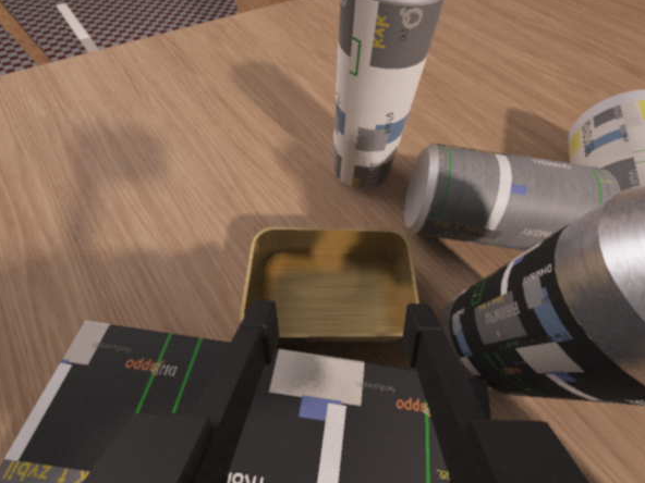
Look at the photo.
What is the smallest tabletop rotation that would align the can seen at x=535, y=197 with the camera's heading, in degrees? 80 deg
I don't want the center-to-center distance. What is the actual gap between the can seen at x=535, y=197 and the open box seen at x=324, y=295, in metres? 0.016 m
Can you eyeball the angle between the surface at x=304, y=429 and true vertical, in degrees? 90 deg
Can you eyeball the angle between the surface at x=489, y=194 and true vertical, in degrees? 54 deg
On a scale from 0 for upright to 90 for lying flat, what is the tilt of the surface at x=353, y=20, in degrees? 0 deg
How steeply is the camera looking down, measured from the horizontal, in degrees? 61 deg
